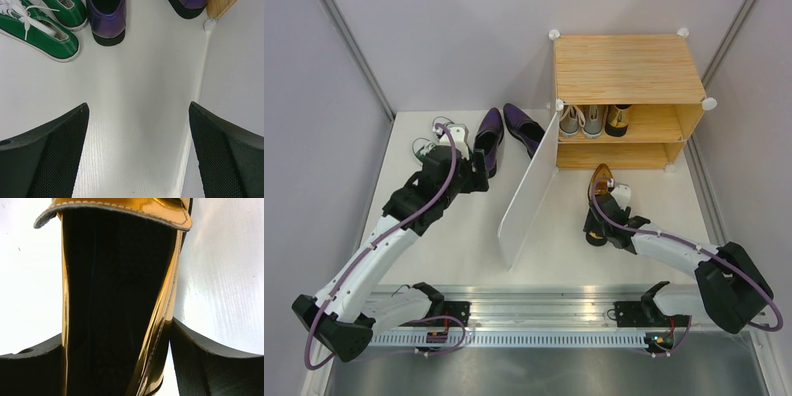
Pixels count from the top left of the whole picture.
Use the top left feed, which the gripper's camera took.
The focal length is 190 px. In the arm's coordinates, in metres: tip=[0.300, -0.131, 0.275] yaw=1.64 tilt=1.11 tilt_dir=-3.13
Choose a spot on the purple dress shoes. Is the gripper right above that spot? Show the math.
Purple dress shoes: pixel (106, 2)
Where the gripper would land: (124, 120)
Error right in the image ≈ -0.042 m
Error up in the image ≈ 0.217 m
Image right, in the arm's axes = (cos(yaw), sin(yaw)) = (cos(1.64), sin(1.64)) = (-0.069, 0.998)
Image up, in the arm's axes = (-sin(yaw), cos(yaw)) = (-0.998, -0.069)
Move = error right · image right + error up · image up = -0.042 · (-0.069, 0.998) + 0.217 · (-0.998, -0.069) = (-0.214, -0.057) m
Target = tip + move = (0.300, -0.131) + (-0.214, -0.057) = (0.086, -0.188) m
Length of the move = √((-0.214)² + (-0.057)²) = 0.221 m
Lined up (within 0.02 m)? 0.221 ≥ 0.02, so no
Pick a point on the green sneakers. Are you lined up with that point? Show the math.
Green sneakers: pixel (33, 21)
Where the gripper would land: (124, 120)
Error right in the image ≈ -0.174 m
Error up in the image ≈ 0.171 m
Image right, in the arm's axes = (cos(yaw), sin(yaw)) = (cos(1.64), sin(1.64)) = (-0.069, 0.998)
Image up, in the arm's axes = (-sin(yaw), cos(yaw)) = (-0.998, -0.069)
Move = error right · image right + error up · image up = -0.174 · (-0.069, 0.998) + 0.171 · (-0.998, -0.069) = (-0.159, -0.185) m
Target = tip + move = (0.300, -0.131) + (-0.159, -0.185) = (0.141, -0.316) m
Length of the move = √((-0.159)² + (-0.185)²) = 0.244 m
Lined up (within 0.02 m)? 0.244 ≥ 0.02, so no
